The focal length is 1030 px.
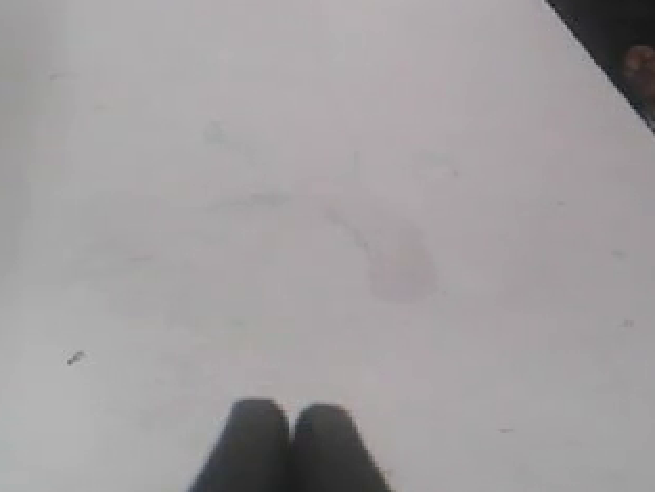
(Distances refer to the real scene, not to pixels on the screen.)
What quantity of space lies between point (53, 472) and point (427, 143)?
0.705 ft

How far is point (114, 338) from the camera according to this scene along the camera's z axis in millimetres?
339

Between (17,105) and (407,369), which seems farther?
(17,105)

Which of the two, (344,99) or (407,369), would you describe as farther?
(344,99)

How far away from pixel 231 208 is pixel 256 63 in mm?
113

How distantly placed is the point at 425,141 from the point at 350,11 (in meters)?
0.12

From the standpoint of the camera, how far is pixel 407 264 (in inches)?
14.72

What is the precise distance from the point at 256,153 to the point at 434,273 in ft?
0.32

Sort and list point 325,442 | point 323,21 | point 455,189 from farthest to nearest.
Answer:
point 323,21
point 455,189
point 325,442

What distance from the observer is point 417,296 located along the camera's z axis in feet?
1.19

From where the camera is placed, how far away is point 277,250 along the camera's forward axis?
377 millimetres

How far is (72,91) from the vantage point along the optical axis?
45.6 centimetres

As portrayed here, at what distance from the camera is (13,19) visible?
505 mm

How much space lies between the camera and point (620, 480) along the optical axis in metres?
0.30

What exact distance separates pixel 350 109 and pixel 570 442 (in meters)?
0.20

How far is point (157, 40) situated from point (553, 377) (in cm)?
26.6

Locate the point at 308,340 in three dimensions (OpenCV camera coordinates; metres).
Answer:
(-0.006, 0.031, 0.342)

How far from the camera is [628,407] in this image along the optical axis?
0.33 metres

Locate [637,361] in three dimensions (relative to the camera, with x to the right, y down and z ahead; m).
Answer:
(0.100, 0.037, 0.341)

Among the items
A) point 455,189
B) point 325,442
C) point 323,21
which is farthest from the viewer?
point 323,21

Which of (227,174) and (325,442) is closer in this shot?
(325,442)

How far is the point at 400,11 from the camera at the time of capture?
53.3 centimetres

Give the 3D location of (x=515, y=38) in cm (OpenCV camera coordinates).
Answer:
(9.4, -10.4, 51.6)
